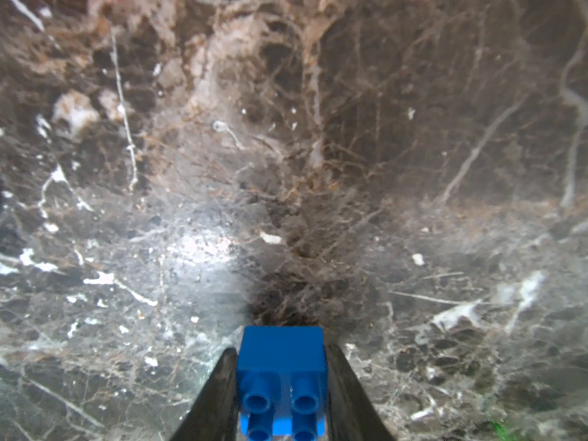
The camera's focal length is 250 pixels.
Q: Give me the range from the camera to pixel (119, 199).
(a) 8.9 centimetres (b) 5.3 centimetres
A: a
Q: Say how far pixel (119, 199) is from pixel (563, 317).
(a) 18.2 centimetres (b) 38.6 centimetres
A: a
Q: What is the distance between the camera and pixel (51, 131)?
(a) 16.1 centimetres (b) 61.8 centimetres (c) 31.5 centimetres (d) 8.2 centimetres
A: d
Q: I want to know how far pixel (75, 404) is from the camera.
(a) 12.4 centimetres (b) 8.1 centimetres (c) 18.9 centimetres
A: a
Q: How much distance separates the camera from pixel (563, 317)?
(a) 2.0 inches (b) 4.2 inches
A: b
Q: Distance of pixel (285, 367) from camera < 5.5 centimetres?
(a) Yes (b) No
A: b
